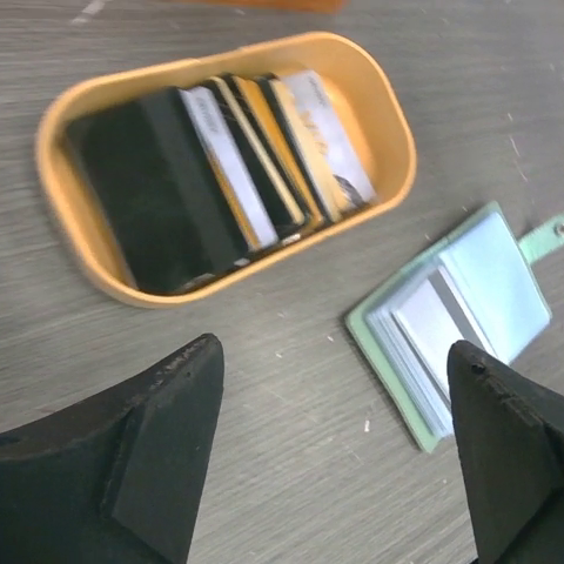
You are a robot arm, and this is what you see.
Projected onto the approach axis, the distance from the fingertips to the tan tray @ (322, 52) comes to 0.20 meters.
